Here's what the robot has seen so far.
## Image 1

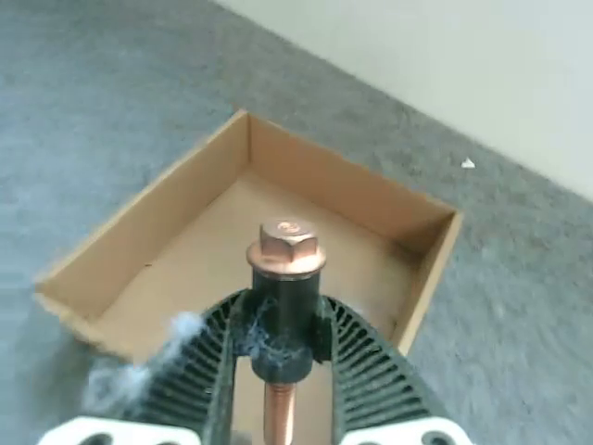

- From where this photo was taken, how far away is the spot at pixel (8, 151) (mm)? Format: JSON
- {"result_mm": 288}
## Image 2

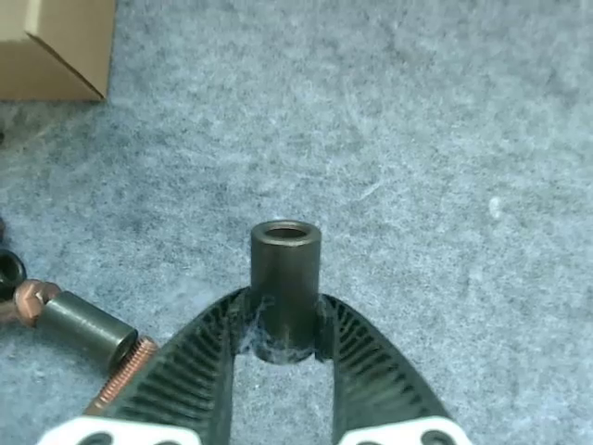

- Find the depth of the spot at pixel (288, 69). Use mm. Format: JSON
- {"result_mm": 190}
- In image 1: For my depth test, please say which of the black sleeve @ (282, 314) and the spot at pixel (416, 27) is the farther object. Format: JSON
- {"result": "spot at pixel (416, 27)"}
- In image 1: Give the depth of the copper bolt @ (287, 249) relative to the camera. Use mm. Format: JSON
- {"result_mm": 92}
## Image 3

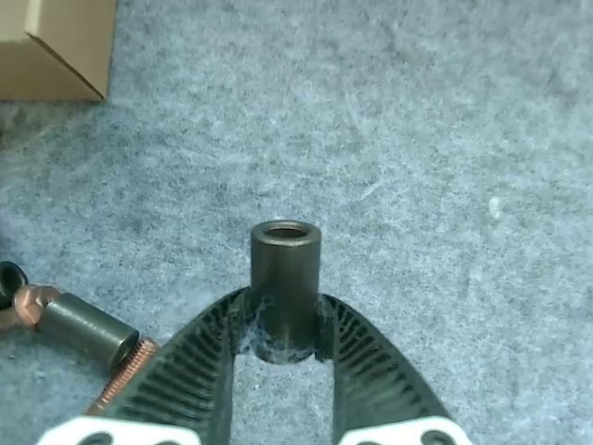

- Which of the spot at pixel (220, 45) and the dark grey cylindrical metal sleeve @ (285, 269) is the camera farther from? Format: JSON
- {"result": "spot at pixel (220, 45)"}
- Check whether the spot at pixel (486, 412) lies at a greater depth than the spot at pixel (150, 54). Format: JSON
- {"result": false}
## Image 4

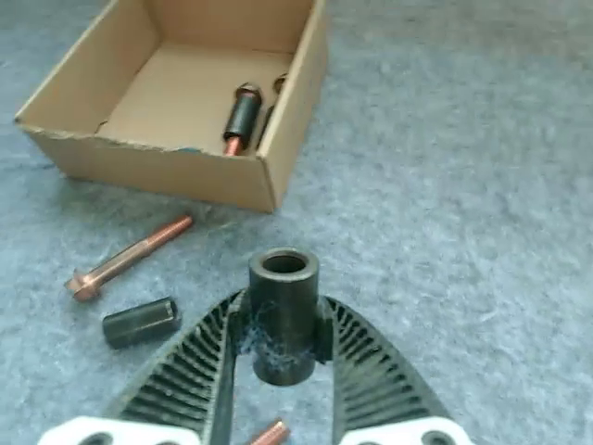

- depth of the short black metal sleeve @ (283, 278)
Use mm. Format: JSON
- {"result_mm": 102}
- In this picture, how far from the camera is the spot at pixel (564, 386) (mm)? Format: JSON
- {"result_mm": 186}
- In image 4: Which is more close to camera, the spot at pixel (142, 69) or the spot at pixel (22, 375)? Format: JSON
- {"result": "spot at pixel (22, 375)"}
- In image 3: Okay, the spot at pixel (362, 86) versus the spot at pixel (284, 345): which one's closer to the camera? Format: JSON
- {"result": "spot at pixel (284, 345)"}
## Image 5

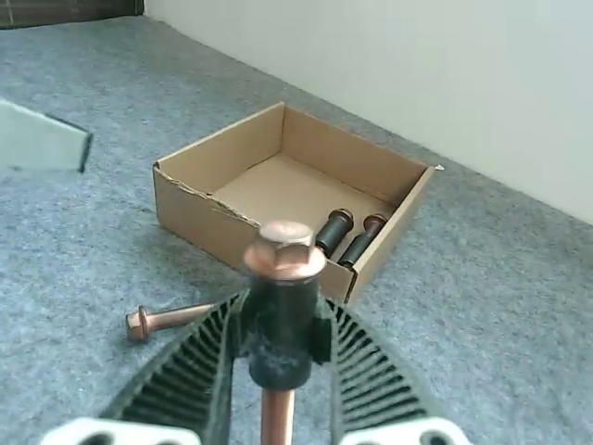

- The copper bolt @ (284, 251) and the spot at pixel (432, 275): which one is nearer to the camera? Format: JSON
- {"result": "copper bolt @ (284, 251)"}
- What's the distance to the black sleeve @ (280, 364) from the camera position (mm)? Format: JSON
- {"result_mm": 111}
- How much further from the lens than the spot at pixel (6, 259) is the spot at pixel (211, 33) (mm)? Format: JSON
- {"result_mm": 352}
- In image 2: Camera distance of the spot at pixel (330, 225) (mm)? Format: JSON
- {"result_mm": 178}
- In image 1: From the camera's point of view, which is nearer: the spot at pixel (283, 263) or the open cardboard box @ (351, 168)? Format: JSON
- {"result": "spot at pixel (283, 263)"}
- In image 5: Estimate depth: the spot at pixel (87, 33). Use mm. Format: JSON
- {"result_mm": 578}
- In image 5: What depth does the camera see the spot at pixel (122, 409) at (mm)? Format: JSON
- {"result_mm": 77}
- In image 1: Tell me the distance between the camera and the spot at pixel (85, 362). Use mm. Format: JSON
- {"result_mm": 209}
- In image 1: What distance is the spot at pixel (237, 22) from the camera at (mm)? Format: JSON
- {"result_mm": 417}
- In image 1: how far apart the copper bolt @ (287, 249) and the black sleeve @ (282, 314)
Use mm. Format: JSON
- {"result_mm": 18}
